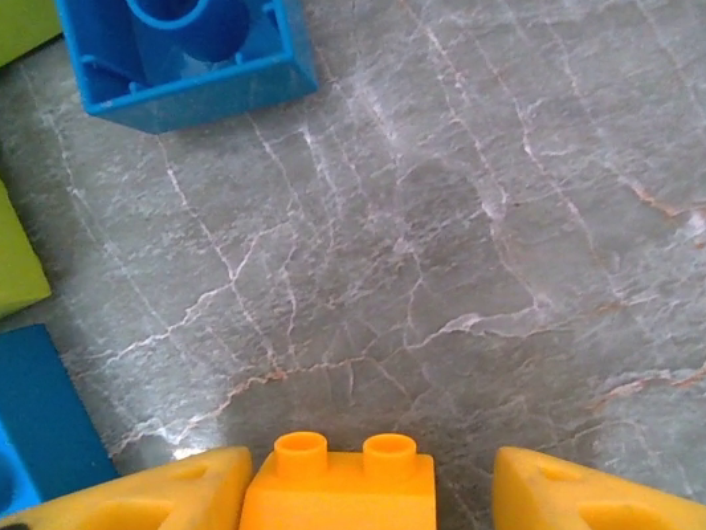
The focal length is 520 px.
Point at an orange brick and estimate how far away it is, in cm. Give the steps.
Location: (333, 526)
Edge pixels: (241, 516), (436, 516)
Apparent span = 436 − 241 = 195 px
Physical span ≈ 3.0 cm
Depth = focal length × physical span ÷ apparent span = 520 × 3.0 ÷ 195 = 8.0 cm
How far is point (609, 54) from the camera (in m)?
0.088
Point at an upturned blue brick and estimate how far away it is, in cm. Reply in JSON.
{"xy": [182, 31], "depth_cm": 7.4}
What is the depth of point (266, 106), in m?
0.094
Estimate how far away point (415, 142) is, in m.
0.093
